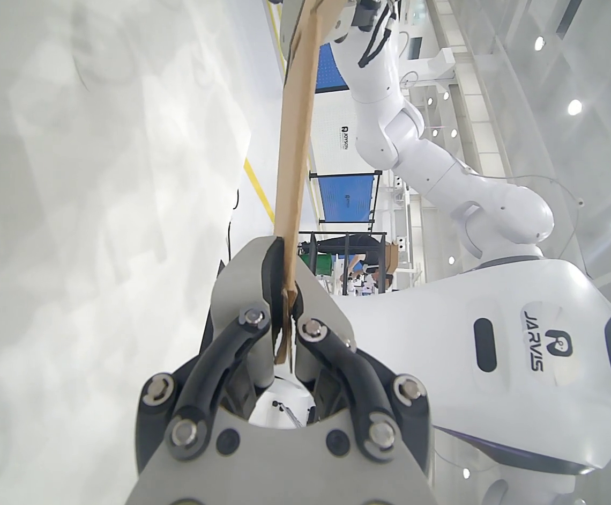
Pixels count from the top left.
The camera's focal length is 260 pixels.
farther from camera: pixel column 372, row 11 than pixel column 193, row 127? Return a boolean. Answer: false
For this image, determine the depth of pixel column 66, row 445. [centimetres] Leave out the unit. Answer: 16.5
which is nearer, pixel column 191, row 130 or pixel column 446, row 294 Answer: pixel column 191, row 130
